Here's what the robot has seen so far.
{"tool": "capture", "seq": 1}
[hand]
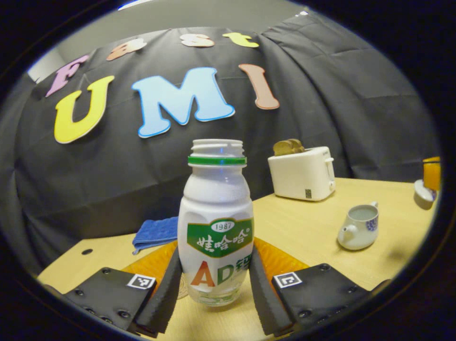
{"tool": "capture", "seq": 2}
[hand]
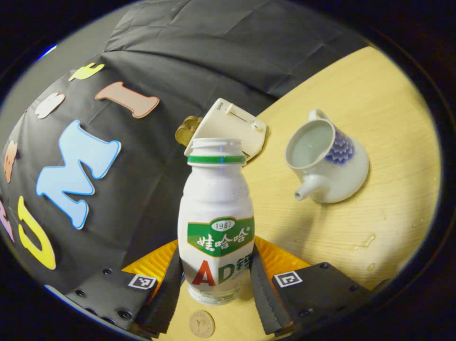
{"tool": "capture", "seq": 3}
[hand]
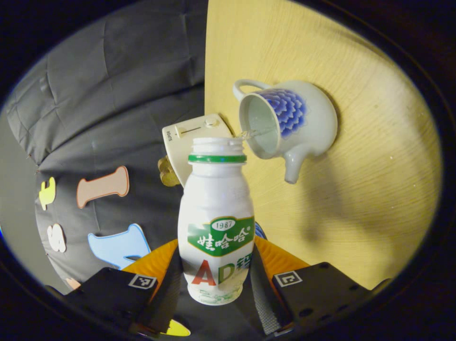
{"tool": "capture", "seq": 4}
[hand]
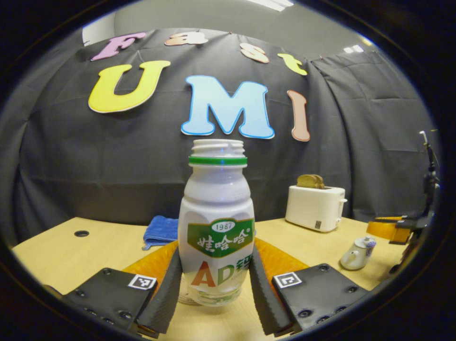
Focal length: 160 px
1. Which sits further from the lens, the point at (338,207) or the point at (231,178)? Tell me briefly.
Farther: the point at (338,207)
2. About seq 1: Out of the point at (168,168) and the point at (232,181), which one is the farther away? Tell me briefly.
The point at (168,168) is farther.
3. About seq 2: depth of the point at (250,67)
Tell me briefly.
Maybe 14.7 inches.
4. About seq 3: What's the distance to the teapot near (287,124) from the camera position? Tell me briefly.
It's roughly 2.6 inches from the lens.
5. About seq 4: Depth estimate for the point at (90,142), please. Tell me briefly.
The camera is 13.4 inches from the point at (90,142).
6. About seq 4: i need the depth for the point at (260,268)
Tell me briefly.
Roughly 3.0 inches from the viewpoint.
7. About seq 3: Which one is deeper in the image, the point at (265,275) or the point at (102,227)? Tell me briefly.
The point at (102,227), it's more distant.
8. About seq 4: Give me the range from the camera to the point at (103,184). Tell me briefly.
The point at (103,184) sits about 14.2 inches away.
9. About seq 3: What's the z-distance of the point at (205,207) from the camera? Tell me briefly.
Looks like 3.1 inches.
